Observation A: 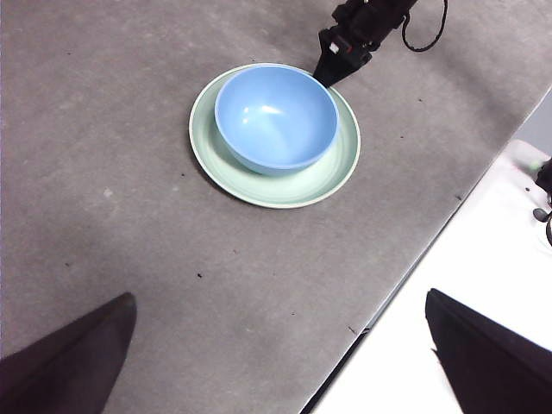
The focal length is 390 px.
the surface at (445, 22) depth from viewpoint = 659 mm
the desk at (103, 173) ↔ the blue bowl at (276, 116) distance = 215 mm
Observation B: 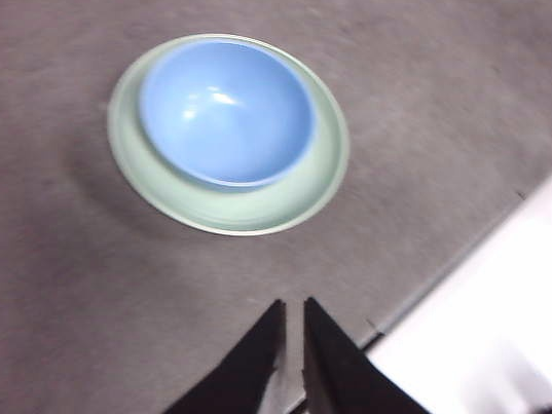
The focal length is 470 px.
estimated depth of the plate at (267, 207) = 400 mm
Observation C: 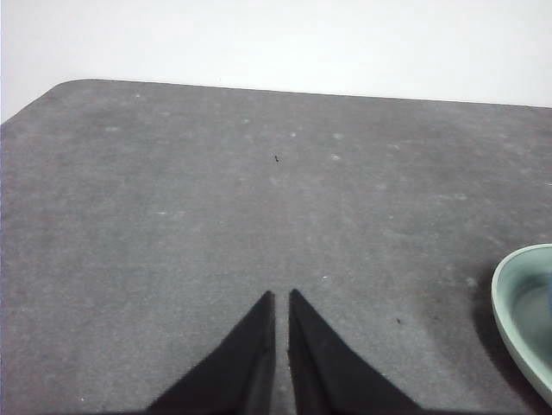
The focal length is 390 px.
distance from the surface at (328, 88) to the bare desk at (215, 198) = 417 mm
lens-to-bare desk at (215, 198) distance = 391 mm
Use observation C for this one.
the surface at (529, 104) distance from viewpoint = 770 mm
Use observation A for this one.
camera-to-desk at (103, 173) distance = 430 mm
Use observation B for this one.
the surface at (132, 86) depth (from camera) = 407 mm
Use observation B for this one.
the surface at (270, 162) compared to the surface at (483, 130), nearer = the surface at (270, 162)
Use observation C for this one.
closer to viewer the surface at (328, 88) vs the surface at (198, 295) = the surface at (198, 295)
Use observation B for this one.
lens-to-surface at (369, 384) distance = 80 mm
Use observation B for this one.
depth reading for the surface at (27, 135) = 389 mm
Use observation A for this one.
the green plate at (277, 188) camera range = 442 mm
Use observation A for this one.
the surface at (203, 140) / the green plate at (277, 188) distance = 101 mm
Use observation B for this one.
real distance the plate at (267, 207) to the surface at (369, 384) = 323 mm
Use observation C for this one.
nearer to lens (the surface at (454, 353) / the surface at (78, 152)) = the surface at (454, 353)
